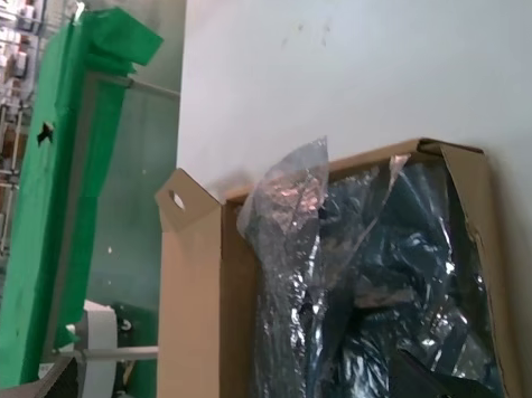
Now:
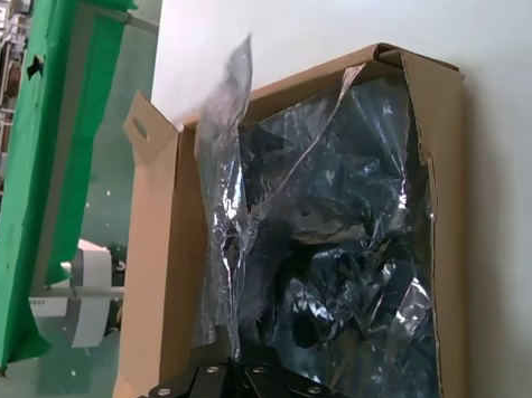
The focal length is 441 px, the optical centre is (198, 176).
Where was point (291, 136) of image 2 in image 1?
[333, 208]
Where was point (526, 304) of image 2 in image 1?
out of view
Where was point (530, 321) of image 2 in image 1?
out of view
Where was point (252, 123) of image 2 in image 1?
hidden
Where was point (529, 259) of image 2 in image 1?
out of view
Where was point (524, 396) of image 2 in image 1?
out of view
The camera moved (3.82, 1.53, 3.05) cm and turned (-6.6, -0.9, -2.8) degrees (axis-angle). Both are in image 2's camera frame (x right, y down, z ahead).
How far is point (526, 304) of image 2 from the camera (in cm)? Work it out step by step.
In image 1: out of view, so can't triangulate
Depth by eye ≈ 20.0 cm
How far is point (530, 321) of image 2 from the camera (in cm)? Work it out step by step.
In image 1: out of view, so can't triangulate
Depth by eye ≈ 19.7 cm
